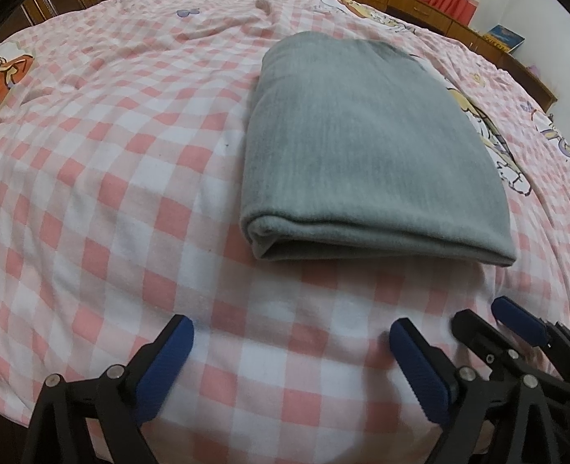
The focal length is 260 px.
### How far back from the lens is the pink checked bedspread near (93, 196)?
Roughly 4.0 in.

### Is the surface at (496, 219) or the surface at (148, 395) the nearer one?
The surface at (148, 395).

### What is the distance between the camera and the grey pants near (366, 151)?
Roughly 4.2 in.

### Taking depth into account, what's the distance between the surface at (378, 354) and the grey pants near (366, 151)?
Roughly 3.7 in.

